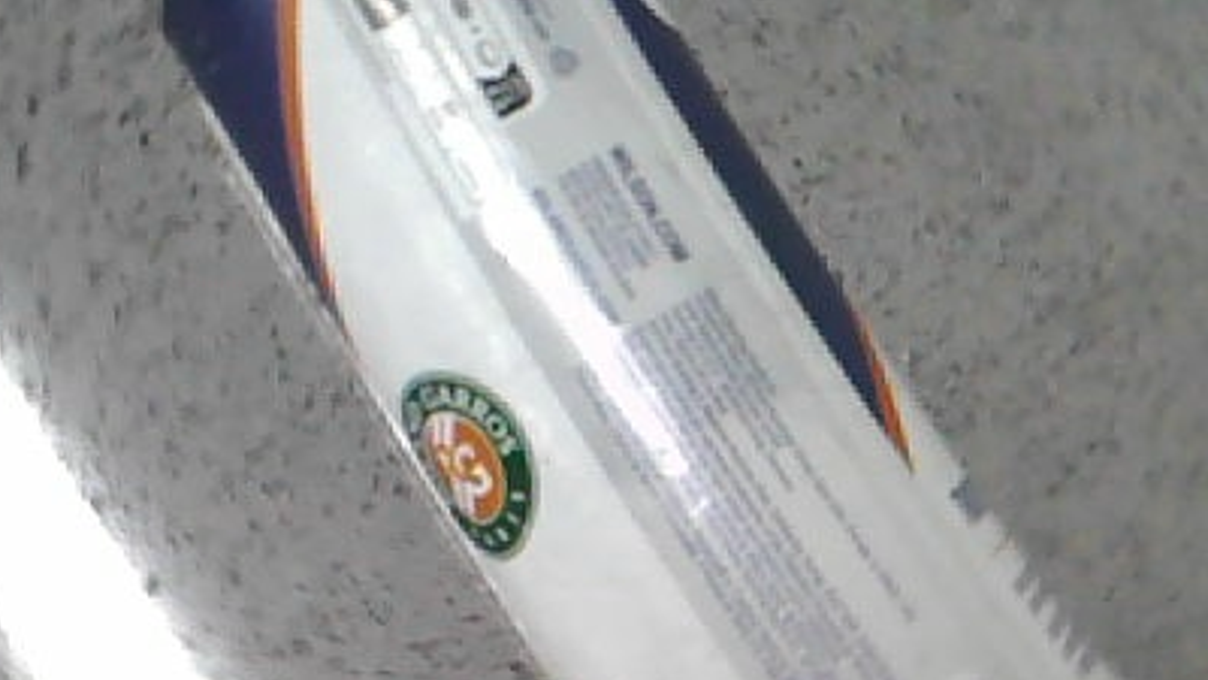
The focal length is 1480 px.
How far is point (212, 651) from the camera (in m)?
0.272
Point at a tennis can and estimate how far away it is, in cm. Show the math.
Location: (720, 524)
Edges: (476, 560), (852, 313)
Apparent size = √((852 − 476)² + (560 − 313)²) = 450 px
True size ≈ 6.8 cm
Depth = focal length × true size ÷ apparent size = 1480 × 6.8 ÷ 450 = 22.4 cm
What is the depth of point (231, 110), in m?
0.226
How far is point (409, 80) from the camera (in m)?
0.211
